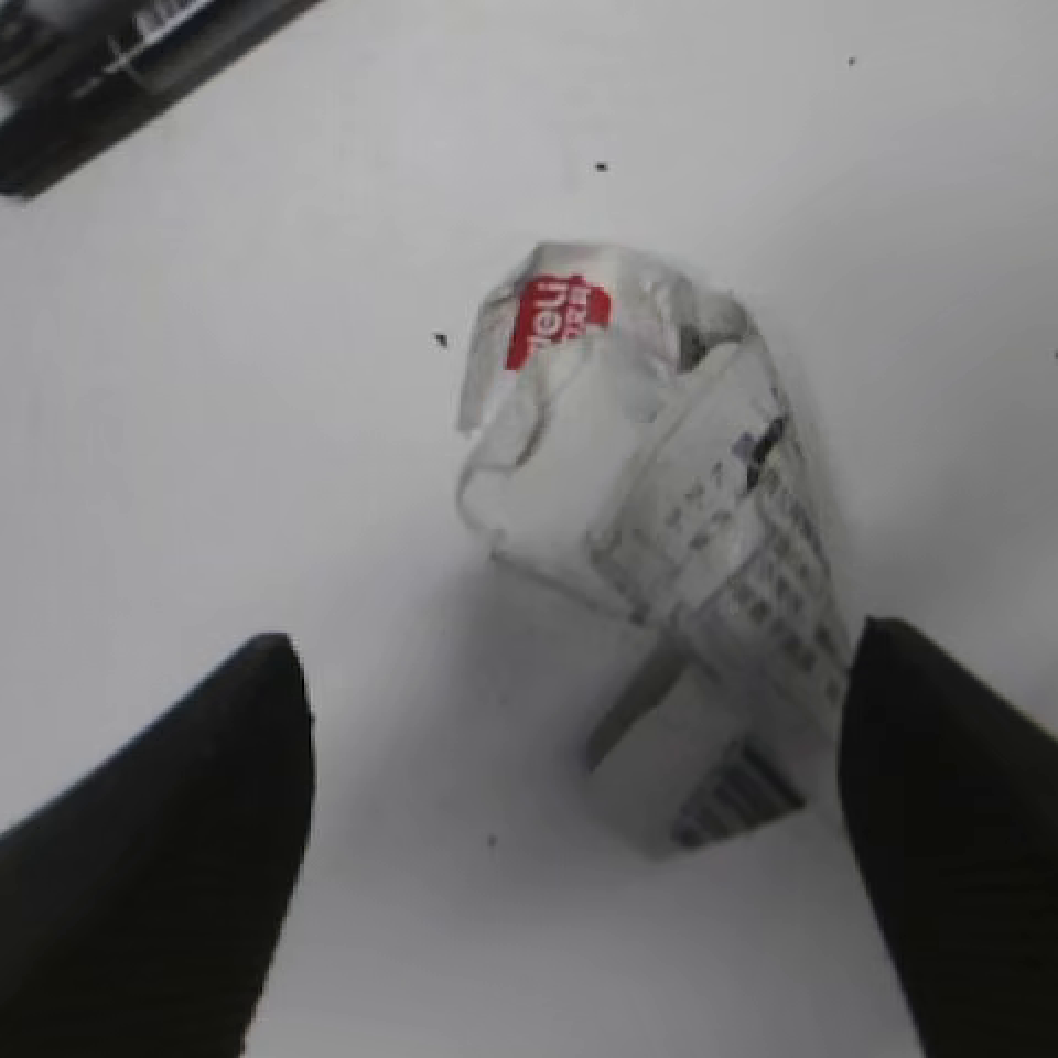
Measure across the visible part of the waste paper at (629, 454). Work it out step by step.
True size ≈ 9.3 cm
Opposite edges: (533, 250), (798, 810)
Size in the image = √((798 - 533)² + (810 - 250)²) = 620 px
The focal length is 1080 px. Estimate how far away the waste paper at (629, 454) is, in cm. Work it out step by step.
Distance = focal length × true size / size in the image = 1080 × 9.3 / 620 = 16.2 cm
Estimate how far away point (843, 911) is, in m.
0.176
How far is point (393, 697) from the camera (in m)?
0.173
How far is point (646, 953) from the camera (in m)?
0.179
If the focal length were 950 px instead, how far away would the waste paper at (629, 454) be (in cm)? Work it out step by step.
Distance = focal length × true size / size in the image = 950 × 9.3 / 620 = 14.2 cm
